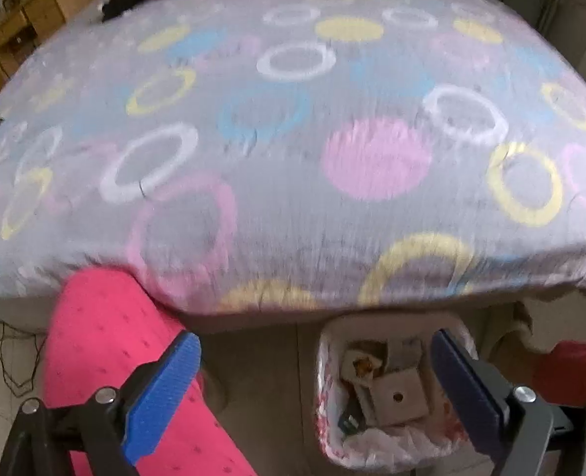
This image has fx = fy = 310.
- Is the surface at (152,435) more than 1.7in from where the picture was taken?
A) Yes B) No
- A
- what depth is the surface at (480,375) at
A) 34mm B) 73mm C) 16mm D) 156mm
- B
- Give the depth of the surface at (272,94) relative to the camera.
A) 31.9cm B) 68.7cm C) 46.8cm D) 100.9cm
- A
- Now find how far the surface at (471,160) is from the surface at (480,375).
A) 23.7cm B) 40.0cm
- A
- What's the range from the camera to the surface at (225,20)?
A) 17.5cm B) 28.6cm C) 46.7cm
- C
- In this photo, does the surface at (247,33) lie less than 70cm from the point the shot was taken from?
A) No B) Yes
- B
